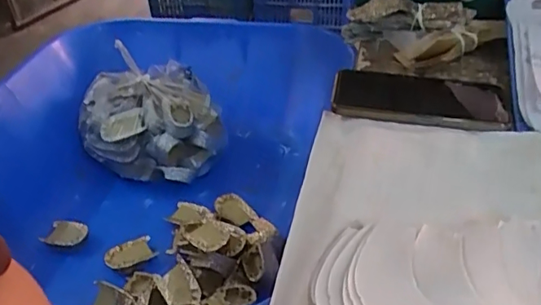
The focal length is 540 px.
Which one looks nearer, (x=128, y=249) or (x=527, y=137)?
(x=527, y=137)

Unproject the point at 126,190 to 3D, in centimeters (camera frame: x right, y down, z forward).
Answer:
(-22.2, 5.9, 82.9)

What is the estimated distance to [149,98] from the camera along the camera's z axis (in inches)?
30.96

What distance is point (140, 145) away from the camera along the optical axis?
0.789 m

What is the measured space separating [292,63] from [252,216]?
26.4 centimetres

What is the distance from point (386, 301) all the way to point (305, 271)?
72 mm

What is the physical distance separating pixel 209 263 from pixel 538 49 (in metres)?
0.417

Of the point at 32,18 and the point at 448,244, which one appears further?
the point at 32,18

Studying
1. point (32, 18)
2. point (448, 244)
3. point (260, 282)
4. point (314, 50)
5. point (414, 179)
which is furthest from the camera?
point (32, 18)

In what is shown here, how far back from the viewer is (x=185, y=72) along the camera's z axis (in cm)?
86.2

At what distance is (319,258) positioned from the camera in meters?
0.358

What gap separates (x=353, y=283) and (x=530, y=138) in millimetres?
253

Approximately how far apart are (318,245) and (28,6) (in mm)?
2429

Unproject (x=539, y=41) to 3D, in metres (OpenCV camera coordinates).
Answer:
(0.275, -0.114, 0.548)

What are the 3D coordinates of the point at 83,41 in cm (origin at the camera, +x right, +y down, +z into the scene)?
(-31.2, -18.6, 89.6)

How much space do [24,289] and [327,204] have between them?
0.213 m

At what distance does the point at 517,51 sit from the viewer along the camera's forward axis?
58.2cm

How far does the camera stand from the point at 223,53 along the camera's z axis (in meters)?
0.931

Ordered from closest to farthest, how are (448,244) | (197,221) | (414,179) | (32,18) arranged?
1. (448,244)
2. (414,179)
3. (197,221)
4. (32,18)

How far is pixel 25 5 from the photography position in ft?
7.871

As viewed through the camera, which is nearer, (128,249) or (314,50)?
(128,249)

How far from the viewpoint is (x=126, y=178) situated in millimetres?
830

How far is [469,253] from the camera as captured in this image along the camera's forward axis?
32.8cm
